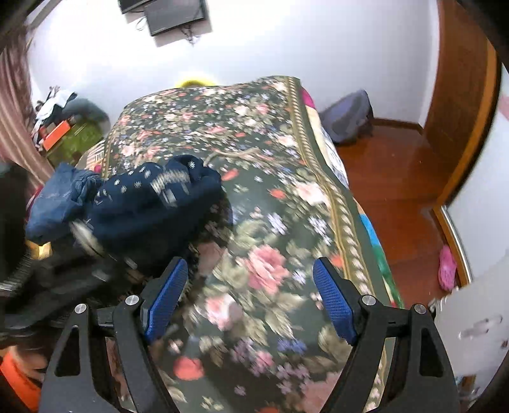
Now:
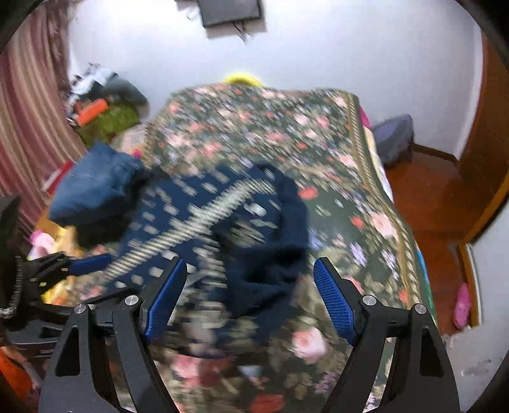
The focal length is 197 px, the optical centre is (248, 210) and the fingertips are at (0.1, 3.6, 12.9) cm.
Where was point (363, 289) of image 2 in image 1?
[285, 257]
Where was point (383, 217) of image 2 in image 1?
[311, 186]
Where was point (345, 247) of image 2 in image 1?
[262, 217]
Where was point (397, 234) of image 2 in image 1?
[329, 200]
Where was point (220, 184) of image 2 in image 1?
[144, 179]
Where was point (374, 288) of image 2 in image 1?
[299, 254]
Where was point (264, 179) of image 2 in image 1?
[180, 169]
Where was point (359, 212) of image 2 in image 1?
[282, 184]
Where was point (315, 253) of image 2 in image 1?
[234, 227]
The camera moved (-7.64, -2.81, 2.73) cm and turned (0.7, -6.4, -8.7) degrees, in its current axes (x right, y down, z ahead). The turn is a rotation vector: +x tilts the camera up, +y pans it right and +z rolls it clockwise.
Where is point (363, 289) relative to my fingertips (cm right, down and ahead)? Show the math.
Same point in image 1: (285, 257)
Lens distortion: too large to triangulate
Depth by eye ~ 18.6 cm
Right of the camera ~ 13.4 cm
Down from the camera ~ 9.2 cm
Offset = (right, down, depth) - fingertips = (13.4, 9.2, 18.6) - (0.1, 3.6, 12.9) = (13.3, 5.6, 5.7) cm
Would closing now pinch that exact spot? no
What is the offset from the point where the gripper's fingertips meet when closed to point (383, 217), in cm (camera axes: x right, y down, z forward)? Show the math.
Same point in image 1: (311, 186)
Lens distortion: too large to triangulate
Depth by eye ~ 25.9 cm
Right of the camera ~ 21.4 cm
Down from the camera ~ 1.1 cm
Offset = (right, down, depth) - fingertips = (21.4, 1.1, 25.9) - (0.1, 3.6, 12.9) = (21.3, -2.5, 13.0) cm
Would closing now pinch that exact spot? no
